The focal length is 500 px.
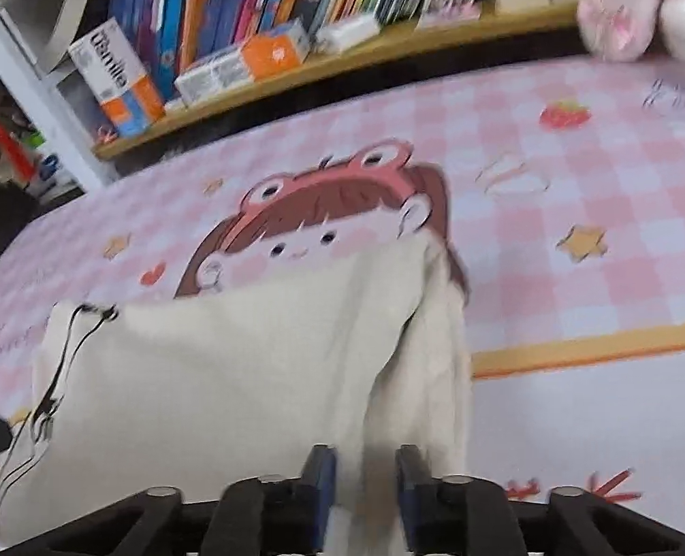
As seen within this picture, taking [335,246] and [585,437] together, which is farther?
[335,246]

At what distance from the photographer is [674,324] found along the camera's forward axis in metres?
0.19

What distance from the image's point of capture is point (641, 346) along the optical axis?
0.613ft

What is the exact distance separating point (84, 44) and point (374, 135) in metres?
0.36

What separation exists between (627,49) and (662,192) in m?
0.18

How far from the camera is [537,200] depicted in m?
0.28

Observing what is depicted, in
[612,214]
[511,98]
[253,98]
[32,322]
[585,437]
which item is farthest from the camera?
[253,98]

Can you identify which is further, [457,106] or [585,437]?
[457,106]

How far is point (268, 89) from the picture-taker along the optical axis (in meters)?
0.51

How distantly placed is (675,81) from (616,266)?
0.22 meters

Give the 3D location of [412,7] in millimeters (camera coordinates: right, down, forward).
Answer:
(69, -283, 473)

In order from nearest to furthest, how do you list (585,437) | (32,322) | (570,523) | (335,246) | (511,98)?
1. (570,523)
2. (585,437)
3. (335,246)
4. (511,98)
5. (32,322)

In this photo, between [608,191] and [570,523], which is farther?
[608,191]

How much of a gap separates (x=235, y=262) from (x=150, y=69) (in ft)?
1.24

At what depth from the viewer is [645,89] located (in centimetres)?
32.1

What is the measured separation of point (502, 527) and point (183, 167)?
52.2 centimetres

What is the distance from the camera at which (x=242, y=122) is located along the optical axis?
55.8 centimetres

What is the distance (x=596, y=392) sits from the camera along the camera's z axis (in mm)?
182

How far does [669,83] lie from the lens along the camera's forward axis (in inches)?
12.45

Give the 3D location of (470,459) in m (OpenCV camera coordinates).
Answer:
(0.050, 0.070, 0.184)

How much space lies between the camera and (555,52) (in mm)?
411

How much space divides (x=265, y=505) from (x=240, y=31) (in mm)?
555

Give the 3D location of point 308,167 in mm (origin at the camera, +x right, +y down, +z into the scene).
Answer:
(-28, -90, 404)
